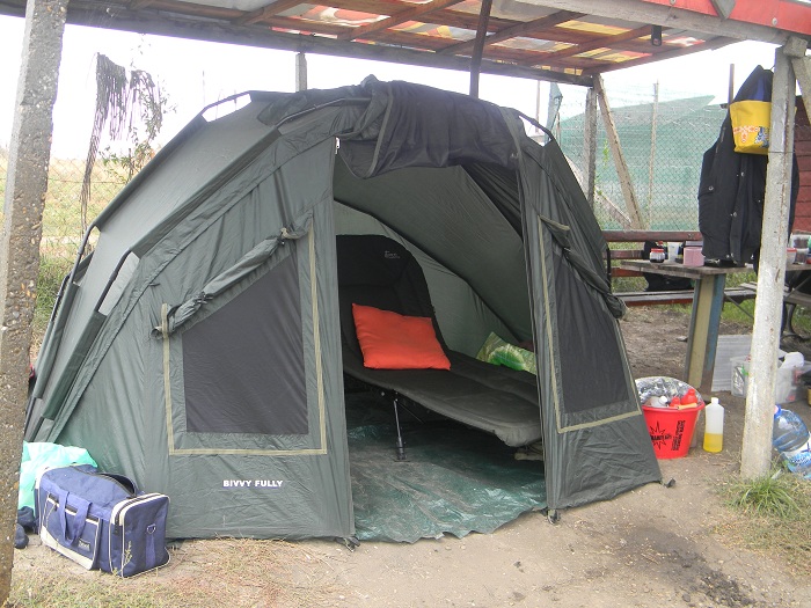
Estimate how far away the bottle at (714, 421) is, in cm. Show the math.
Endpoints: (715, 396), (712, 453)
Physical size ≈ 28.6 cm
Size in pixels = sqrt((715 - 712)^2 + (453 - 396)^2) = 57 px
Focal length ≈ 960 px
Depth = focal length * physical size / size in pixels = 960 * 28.6 / 57 = 481.7 cm
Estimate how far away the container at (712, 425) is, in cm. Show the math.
Endpoints: (715, 397), (712, 453)
Physical size ≈ 28.6 cm
Size in pixels = sqrt((715 - 712)^2 + (453 - 397)^2) = 56 px
Depth = focal length * physical size / size in pixels = 960 * 28.6 / 56 = 490.3 cm
